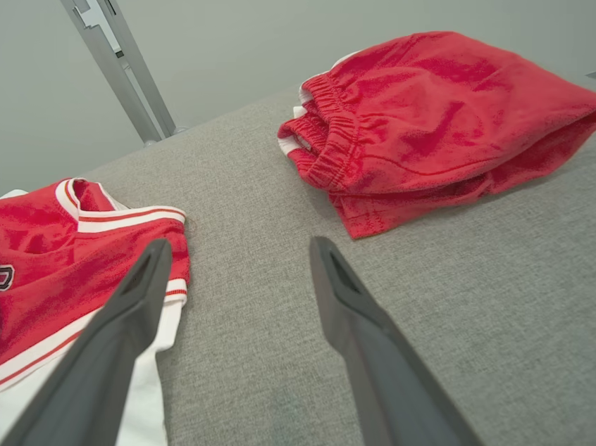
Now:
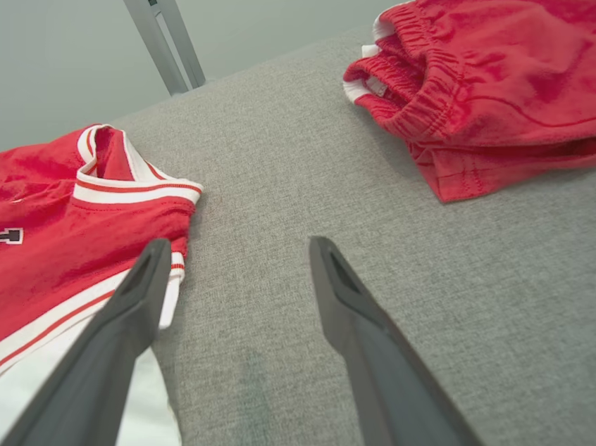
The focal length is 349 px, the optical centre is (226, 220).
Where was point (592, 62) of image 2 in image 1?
[462, 119]
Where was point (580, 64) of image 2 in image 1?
[451, 122]
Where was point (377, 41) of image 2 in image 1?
[303, 104]
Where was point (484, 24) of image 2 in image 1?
[384, 89]
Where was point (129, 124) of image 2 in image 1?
[101, 177]
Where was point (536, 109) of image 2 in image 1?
[415, 161]
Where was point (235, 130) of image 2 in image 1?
[191, 181]
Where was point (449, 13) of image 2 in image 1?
[358, 80]
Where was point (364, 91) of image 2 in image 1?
[295, 145]
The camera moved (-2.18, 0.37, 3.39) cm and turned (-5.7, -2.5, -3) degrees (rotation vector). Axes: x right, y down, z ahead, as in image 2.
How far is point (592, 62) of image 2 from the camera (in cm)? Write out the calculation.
Same point in image 1: (462, 119)
Lens distortion: too large to triangulate
Depth by eye ≈ 15.0 cm
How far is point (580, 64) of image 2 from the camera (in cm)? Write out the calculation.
Same point in image 1: (451, 122)
Lens distortion: too large to triangulate
Depth by eye ≈ 15.0 cm
